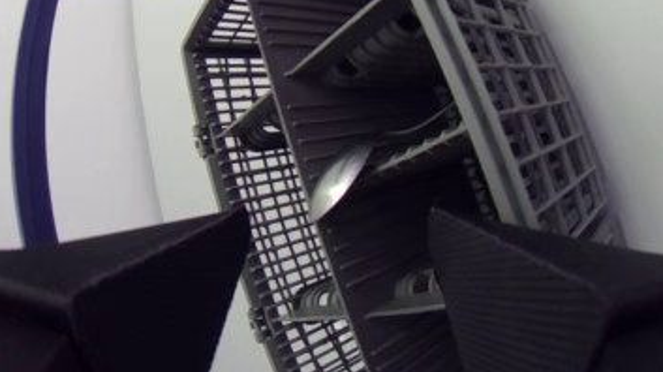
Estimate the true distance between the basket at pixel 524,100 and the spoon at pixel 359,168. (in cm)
About 5.8 centimeters.
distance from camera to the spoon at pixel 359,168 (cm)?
14.0 centimeters or so.
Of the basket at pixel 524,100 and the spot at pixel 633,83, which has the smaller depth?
The nearer one is the basket at pixel 524,100.
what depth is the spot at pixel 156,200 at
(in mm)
Estimated at 657 millimeters.
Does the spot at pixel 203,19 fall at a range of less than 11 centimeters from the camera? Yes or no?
No.
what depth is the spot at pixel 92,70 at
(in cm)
Depth: 60.9 centimeters.
